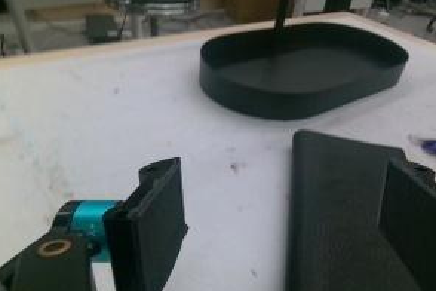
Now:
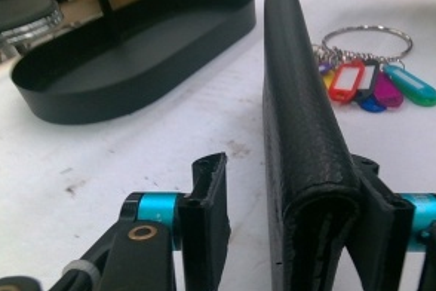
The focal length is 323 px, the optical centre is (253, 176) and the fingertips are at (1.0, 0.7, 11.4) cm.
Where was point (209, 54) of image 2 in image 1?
[358, 94]
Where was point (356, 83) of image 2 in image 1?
out of view
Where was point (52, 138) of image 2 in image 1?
[218, 117]
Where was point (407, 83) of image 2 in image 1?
out of view
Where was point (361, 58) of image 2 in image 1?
out of view
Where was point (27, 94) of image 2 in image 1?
[206, 71]
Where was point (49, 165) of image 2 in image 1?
[216, 139]
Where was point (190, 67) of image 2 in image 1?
[339, 101]
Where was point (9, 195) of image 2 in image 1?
[182, 152]
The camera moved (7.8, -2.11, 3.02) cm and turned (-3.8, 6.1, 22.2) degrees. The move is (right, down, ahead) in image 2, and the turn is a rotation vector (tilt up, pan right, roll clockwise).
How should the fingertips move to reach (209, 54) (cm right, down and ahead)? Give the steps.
In image 1: (358, 94)
Lens distortion: small
Corrected for the turn = (358, 94) rotated by (3.8, -6.1, -22.2) degrees = (281, 46)
Parallax in x = 281 - 209 = 72 px
Pixels from centre = 281 - 253 = 28 px
Depth = (focal length × move right - pixels from centre × move ahead) / parallax = (323 × 7.8 - 28 × 3.02) / 72 = (2519.4 - 84.56) / 72 = 2434.84 / 72 = 33.8 cm
Right of the camera = (x - centre x) × depth / focal length = (209 - 253) × 33.8 / 323 = -4.6 cm
Down from the camera = (y - centre y) × depth / focal length = (54 - 176) × 33.8 / 323 = -12.8 cm
Offset = (right, down, depth) - fingertips = (-4.6, -12.8, 33.8) - (1.0, 0.7, 11.4) = (-5.6, -13.5, 22.4) cm
Between the fingers? no
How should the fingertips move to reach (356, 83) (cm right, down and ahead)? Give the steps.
In image 1: out of view, so can't triangulate
Depth by eye ≈ 25.5 cm
Right of the camera = (x - centre x) × depth / focal length = (356 - 253) × 25.5 / 323 = 8.1 cm
Down from the camera = (y - centre y) × depth / focal length = (83 - 176) × 25.5 / 323 = -7.3 cm
Offset = (right, down, depth) - fingertips = (8.1, -7.3, 25.5) - (1.0, 0.7, 11.4) = (7.1, -8.0, 14.1) cm
Between the fingers? no
